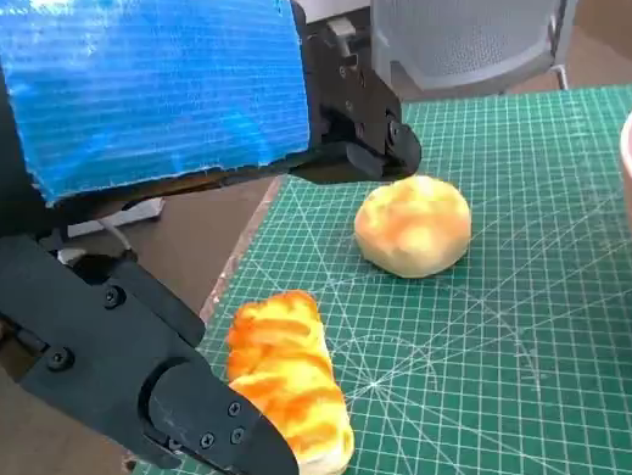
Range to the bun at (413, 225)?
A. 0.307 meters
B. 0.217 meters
A
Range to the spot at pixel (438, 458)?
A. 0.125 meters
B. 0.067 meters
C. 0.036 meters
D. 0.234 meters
D
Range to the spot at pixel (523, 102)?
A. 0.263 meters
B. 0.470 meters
B
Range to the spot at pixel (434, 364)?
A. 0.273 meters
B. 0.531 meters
A
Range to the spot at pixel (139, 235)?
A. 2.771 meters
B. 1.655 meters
B
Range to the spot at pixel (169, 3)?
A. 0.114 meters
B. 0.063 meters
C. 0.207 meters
B
